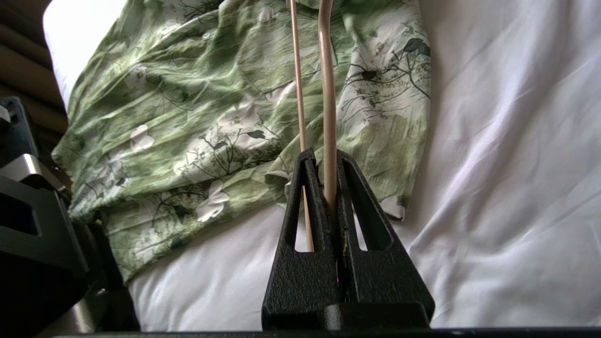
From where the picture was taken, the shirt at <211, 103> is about 38cm away.
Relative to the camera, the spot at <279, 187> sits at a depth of 30cm.
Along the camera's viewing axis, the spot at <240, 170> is 33cm out.
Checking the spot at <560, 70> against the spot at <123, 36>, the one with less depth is the spot at <560, 70>.
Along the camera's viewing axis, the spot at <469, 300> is 22cm out.
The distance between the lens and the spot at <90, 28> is 55cm.
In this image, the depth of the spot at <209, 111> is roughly 38cm.
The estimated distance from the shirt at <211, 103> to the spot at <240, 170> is 11cm.
